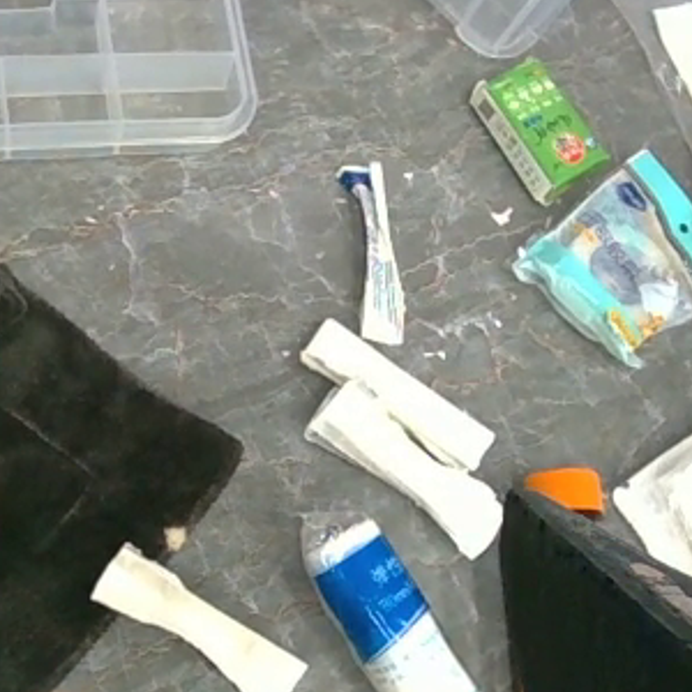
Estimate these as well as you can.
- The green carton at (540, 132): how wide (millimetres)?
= 38
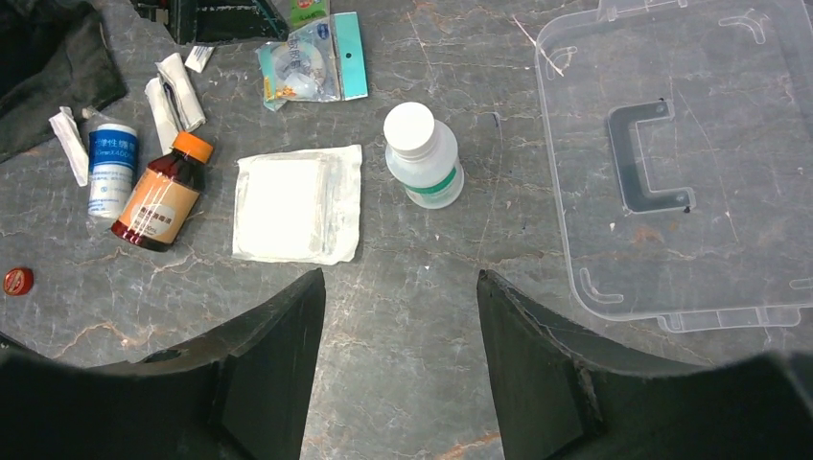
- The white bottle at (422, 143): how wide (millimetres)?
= 44
